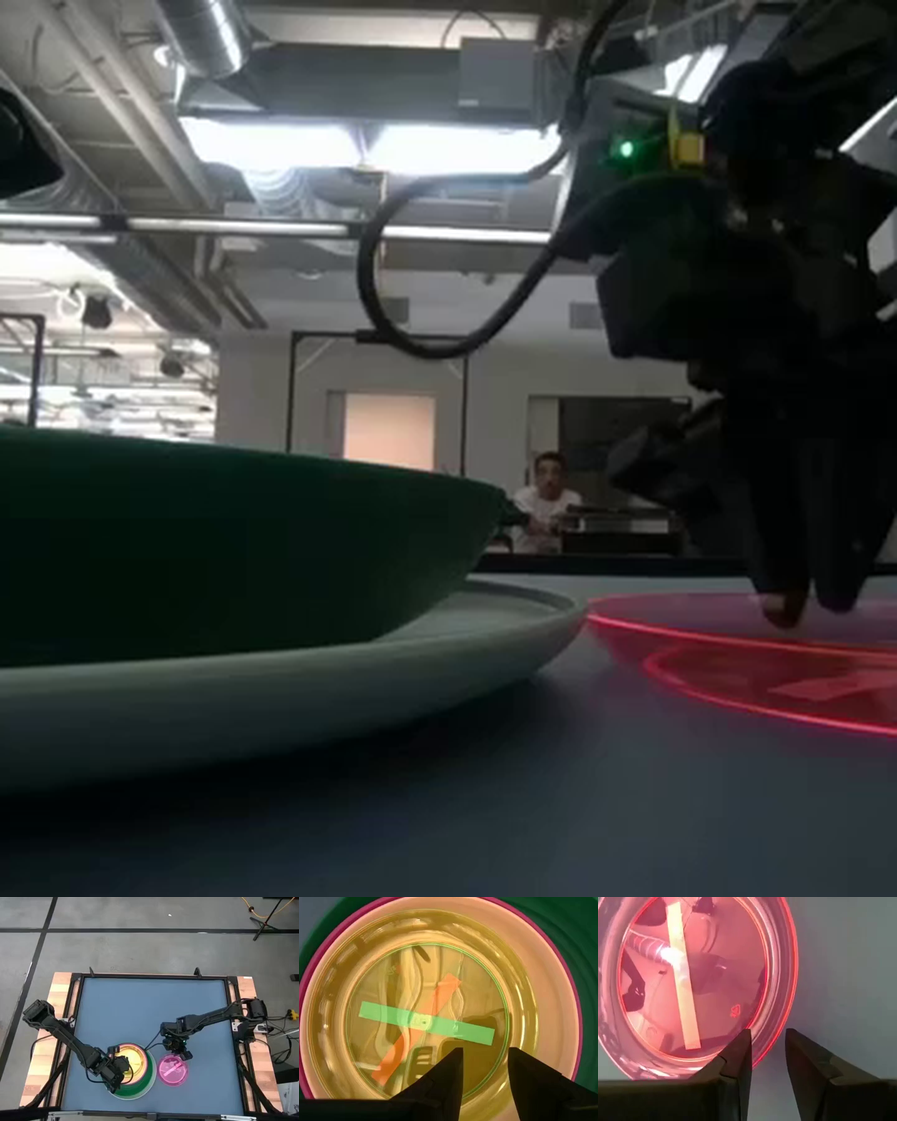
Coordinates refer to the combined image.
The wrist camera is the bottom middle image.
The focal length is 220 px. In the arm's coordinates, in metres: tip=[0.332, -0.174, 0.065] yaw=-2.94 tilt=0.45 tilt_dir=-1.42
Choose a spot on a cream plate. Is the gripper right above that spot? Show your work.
Cream plate: pixel (554, 1002)
Spot straight below the gripper: (478, 1051)
Gap right in the picture: about 0.052 m
Gap up in the picture: about 0.033 m
Picture right, in the arm's axes = (cos(yaw), sin(yaw)) = (cos(-2.94), sin(-2.94)) = (-0.980, -0.200)
Picture up, in the arm's axes = (-sin(yaw), cos(yaw)) = (0.200, -0.980)
Move = gap right * picture right + gap up * picture up = 0.052 * (-0.980, -0.200) + 0.033 * (0.200, -0.980) = (-0.044, -0.043) m
Goal = tip + move = (0.332, -0.174) + (-0.044, -0.043) = (0.288, -0.217) m
Length of the move = sqrt((-0.044)^2 + (-0.043)^2) = 0.062 m
Lined up (within 0.02 m)? 0.062 >= 0.02, so no
